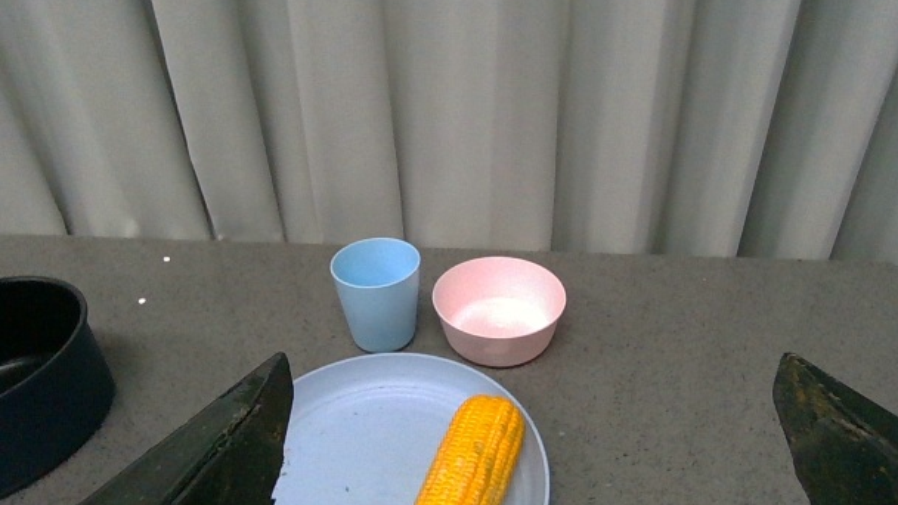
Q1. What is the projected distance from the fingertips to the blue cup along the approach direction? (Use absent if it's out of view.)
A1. 31.9 centimeters

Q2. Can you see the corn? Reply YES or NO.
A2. YES

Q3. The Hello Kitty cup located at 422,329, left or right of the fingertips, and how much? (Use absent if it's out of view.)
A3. absent

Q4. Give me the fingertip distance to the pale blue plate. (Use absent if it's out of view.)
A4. 36.8 centimeters

